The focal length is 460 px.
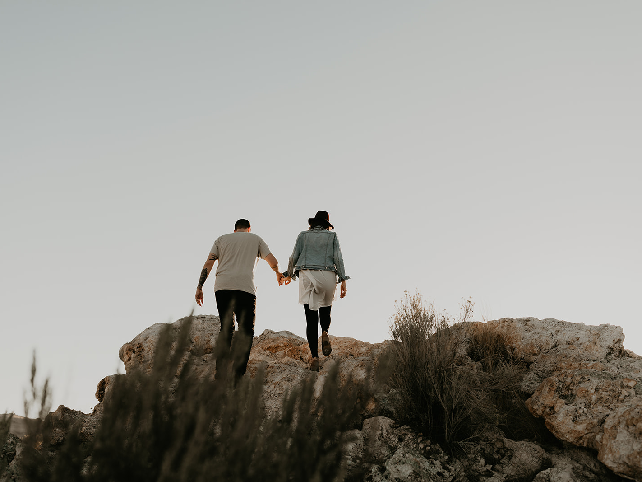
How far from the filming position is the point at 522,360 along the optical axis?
529 cm

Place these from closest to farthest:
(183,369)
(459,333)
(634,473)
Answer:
(183,369)
(634,473)
(459,333)

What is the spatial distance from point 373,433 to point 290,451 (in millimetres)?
657

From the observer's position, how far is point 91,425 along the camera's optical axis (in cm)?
451

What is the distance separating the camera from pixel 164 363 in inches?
84.8

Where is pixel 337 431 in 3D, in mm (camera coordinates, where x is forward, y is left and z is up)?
(2730, -98, -1137)

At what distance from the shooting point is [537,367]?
4939 millimetres

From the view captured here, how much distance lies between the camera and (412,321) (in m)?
5.10

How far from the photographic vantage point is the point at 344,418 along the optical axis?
2735 mm

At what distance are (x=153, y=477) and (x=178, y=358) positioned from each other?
53 centimetres

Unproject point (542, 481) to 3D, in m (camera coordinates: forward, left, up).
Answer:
(3.50, -1.68, -1.83)

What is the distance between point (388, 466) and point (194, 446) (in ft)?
7.61

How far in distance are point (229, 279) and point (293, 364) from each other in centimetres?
160

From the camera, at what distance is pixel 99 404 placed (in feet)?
17.7

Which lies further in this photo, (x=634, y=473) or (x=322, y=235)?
(x=322, y=235)

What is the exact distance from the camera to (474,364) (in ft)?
17.1

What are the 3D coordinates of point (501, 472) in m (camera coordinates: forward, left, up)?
(3.70, -1.45, -1.87)

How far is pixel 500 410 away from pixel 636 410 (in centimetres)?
135

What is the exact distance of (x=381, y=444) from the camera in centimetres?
389

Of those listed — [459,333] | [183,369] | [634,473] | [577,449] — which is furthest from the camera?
[459,333]

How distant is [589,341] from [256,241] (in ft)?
12.7

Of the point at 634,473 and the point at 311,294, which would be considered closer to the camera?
the point at 634,473
